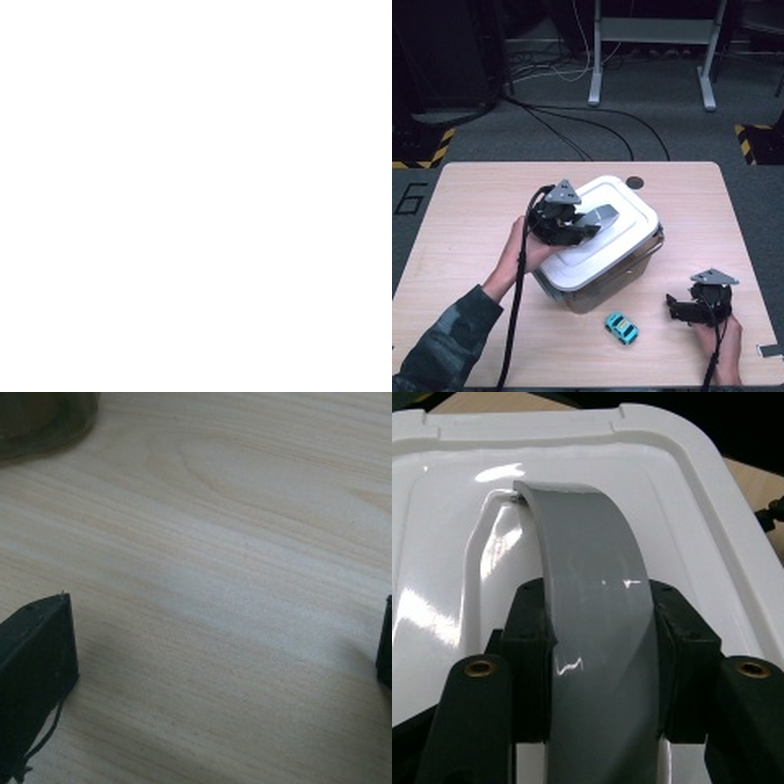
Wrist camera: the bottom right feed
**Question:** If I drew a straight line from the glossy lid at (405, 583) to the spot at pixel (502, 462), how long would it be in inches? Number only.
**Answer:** 4.1

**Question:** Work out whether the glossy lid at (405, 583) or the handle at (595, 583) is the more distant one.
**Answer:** glossy lid

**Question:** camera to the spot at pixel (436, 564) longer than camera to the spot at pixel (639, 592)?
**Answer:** yep

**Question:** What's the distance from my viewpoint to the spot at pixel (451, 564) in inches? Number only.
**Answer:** 7.8

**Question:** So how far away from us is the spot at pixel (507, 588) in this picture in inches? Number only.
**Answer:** 7.6

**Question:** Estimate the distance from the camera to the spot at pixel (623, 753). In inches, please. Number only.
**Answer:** 3.2

